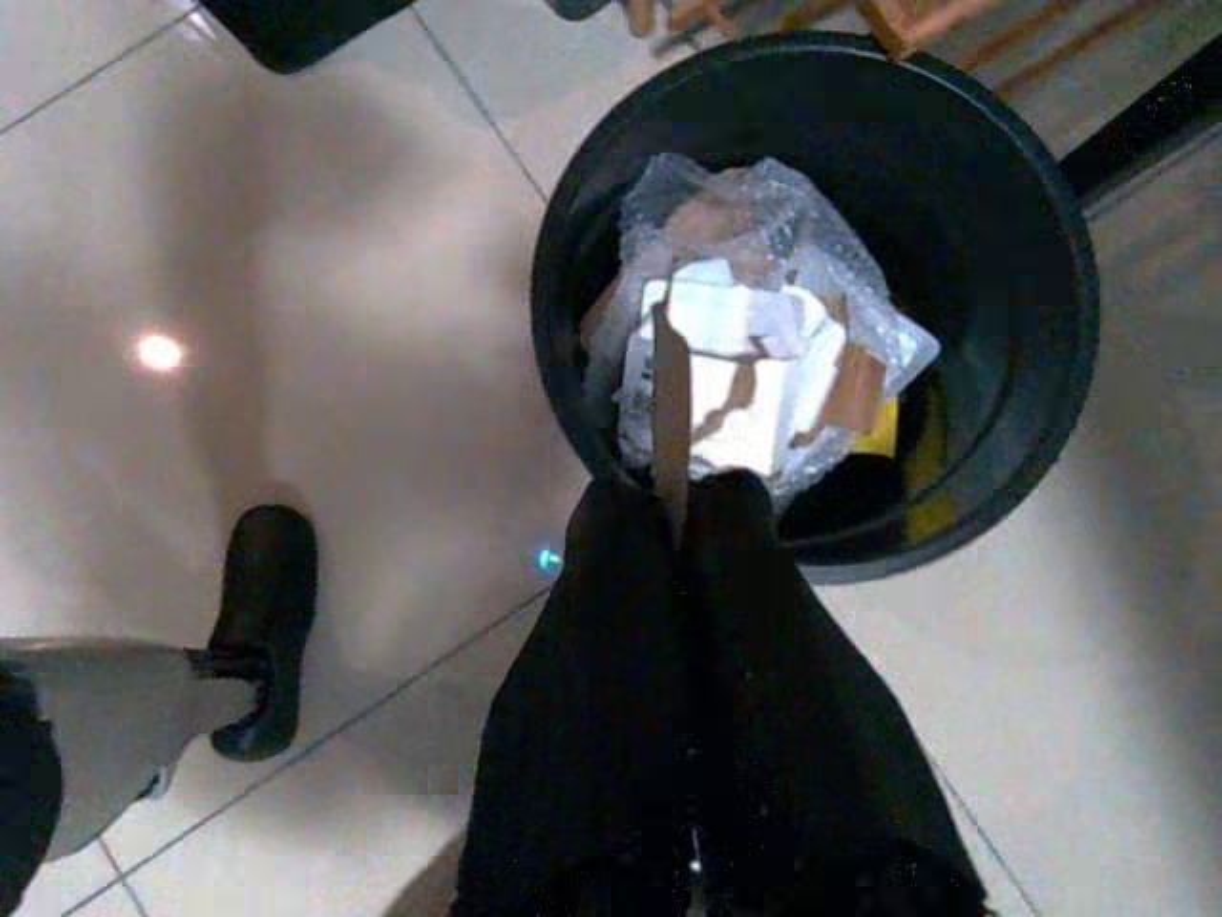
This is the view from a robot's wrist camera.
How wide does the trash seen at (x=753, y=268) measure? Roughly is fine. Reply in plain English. The width across the trash seen at (x=753, y=268) works out to 173 mm.
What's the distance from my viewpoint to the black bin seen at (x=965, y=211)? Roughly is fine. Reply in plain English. In this image, the depth of the black bin seen at (x=965, y=211) is roughly 412 mm.
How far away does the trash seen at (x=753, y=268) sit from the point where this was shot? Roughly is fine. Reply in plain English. The estimated depth of the trash seen at (x=753, y=268) from the camera is 424 mm.
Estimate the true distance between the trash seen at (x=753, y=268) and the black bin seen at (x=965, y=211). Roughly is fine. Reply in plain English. The estimated distance from the black bin seen at (x=965, y=211) to the trash seen at (x=753, y=268) is 116 mm.
